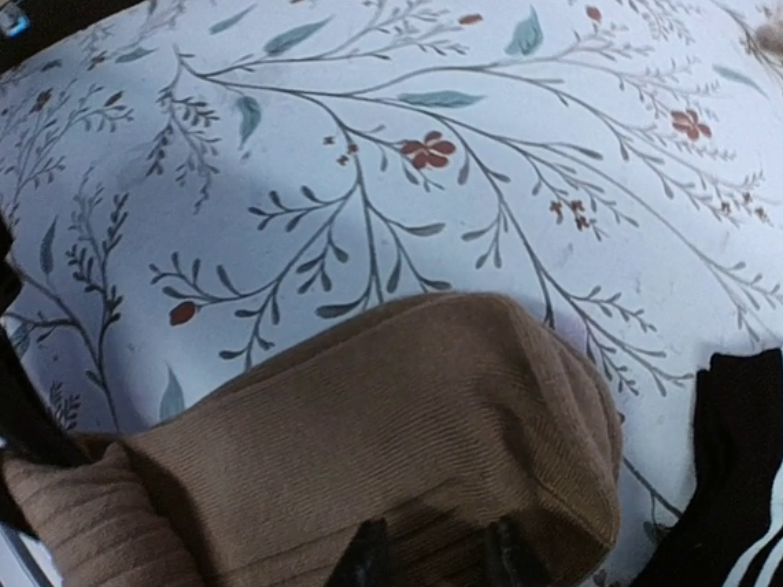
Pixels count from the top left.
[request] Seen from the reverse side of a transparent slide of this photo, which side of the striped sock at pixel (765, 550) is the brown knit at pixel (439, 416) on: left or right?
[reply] right
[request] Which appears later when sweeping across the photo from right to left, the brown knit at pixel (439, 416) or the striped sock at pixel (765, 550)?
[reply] the brown knit
